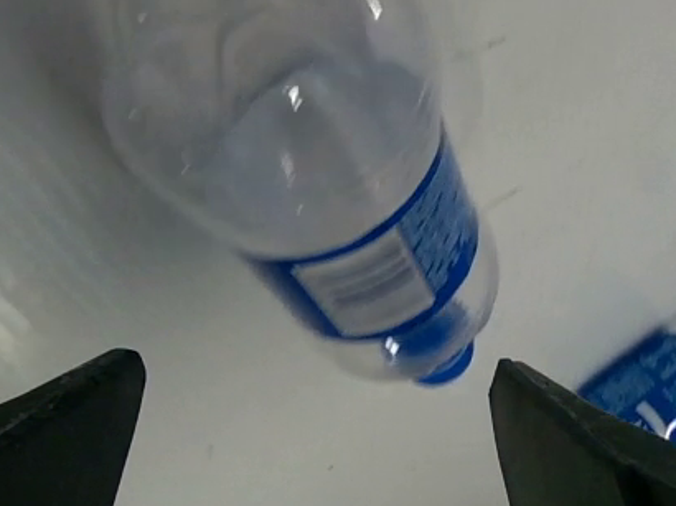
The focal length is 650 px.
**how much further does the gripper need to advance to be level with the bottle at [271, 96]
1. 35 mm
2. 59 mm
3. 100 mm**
2. 59 mm

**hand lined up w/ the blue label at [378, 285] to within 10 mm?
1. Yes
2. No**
2. No

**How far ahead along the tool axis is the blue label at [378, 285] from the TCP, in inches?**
0.4 in

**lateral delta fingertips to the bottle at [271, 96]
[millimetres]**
12 mm to the left

